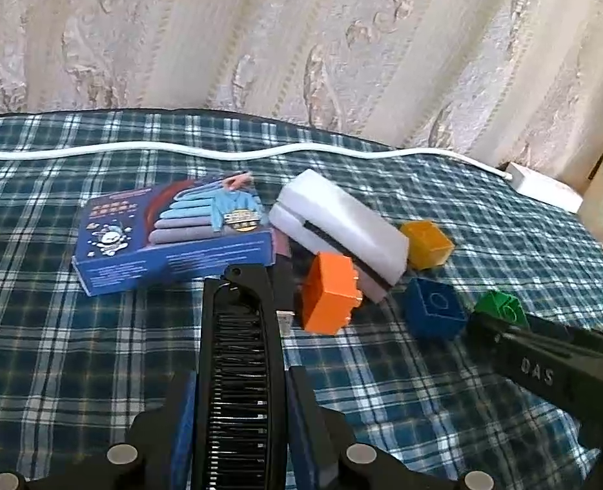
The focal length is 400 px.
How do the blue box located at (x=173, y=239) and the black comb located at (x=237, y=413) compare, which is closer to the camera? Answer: Should be the black comb.
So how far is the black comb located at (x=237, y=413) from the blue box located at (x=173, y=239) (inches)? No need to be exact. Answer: Close to 4 inches.
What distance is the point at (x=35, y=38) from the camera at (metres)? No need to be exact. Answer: Around 0.27 metres.
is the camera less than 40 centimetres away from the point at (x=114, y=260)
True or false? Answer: true
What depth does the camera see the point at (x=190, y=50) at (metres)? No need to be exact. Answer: Looks like 0.33 metres.
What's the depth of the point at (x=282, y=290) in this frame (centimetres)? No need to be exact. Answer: Somewhere near 20 centimetres.
